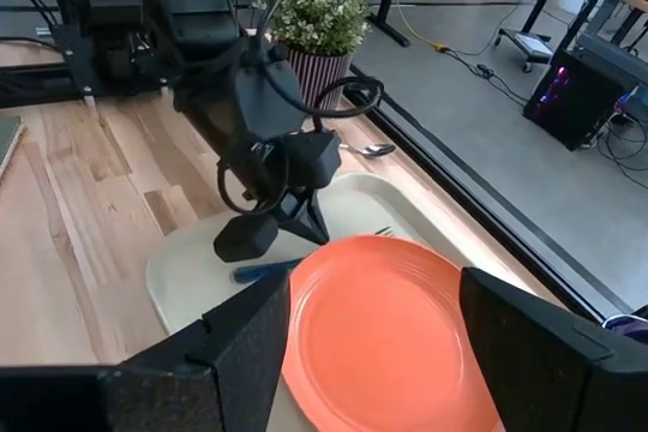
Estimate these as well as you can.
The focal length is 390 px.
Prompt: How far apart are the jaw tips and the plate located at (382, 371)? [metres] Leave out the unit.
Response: 0.338

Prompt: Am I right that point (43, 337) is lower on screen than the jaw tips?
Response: yes

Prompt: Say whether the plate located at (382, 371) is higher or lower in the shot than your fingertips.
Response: lower

